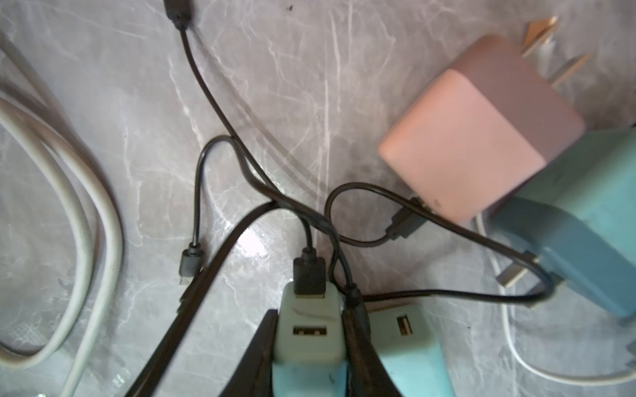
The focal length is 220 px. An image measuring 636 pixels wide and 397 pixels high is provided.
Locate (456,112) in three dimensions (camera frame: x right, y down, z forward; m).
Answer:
(0.046, -0.024, 0.070)

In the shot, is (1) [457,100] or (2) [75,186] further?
(2) [75,186]

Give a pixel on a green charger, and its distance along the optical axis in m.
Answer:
[308,347], 0.072 m

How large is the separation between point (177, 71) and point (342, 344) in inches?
5.31

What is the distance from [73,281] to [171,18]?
0.551 ft

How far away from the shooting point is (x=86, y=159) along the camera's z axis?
12.9cm

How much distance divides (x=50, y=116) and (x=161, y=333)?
0.14 meters

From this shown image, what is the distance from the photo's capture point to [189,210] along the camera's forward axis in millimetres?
124

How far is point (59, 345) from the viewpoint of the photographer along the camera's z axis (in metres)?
0.16

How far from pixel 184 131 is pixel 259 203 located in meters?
0.05

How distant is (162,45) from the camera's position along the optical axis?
0.361ft

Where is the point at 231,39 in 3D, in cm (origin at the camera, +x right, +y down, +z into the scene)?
(-3.7, -6.8, 10.4)

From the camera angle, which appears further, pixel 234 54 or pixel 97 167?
pixel 97 167

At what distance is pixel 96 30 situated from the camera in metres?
0.12

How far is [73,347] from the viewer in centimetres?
16.1

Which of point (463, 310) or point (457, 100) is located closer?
point (457, 100)

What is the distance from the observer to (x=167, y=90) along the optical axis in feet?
0.37

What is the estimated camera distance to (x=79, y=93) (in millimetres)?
123
